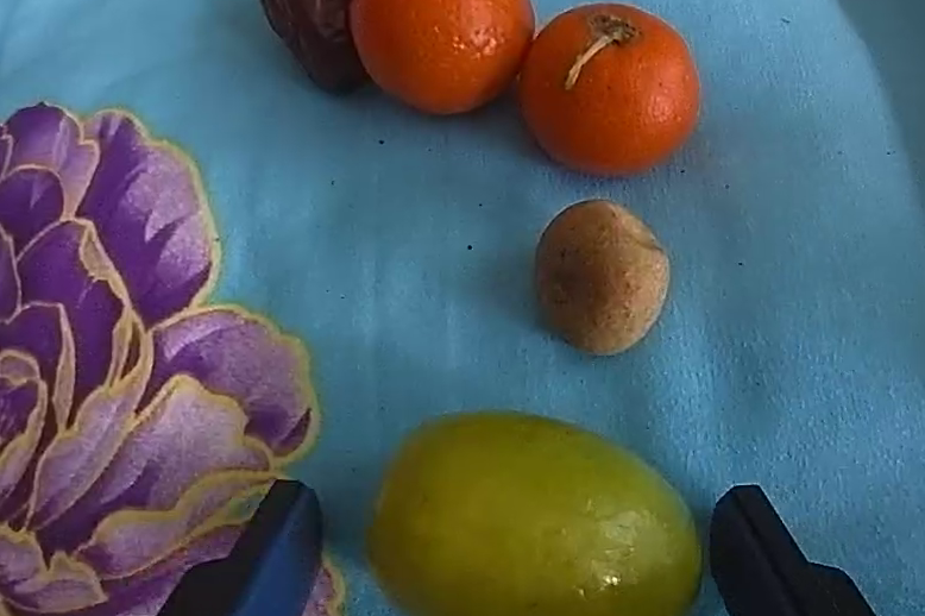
Hey, quick one: is the large green fruit near (520, 538) or the small brown fruit near (599, 258) the smaller object in real life? Format: JSON

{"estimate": "small brown fruit"}

Which direction, right or left, would a robot push the blue cloth near (876, 344) to get it to the large green fruit near (520, 538)? Format: JSON

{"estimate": "left"}

Which vertical direction in the frame gets the blue cloth near (876, 344) over to the large green fruit near (520, 538)? Format: JSON

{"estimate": "down"}

Down or up in the picture: which way must the small brown fruit near (599, 258) go to end up at the large green fruit near (520, 538)? Format: JSON

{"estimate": "down"}

Pretend the robot grabs the blue cloth near (876, 344) and brings it to the small brown fruit near (599, 258). Does the gripper carry it left or right in the frame? Format: JSON

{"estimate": "left"}

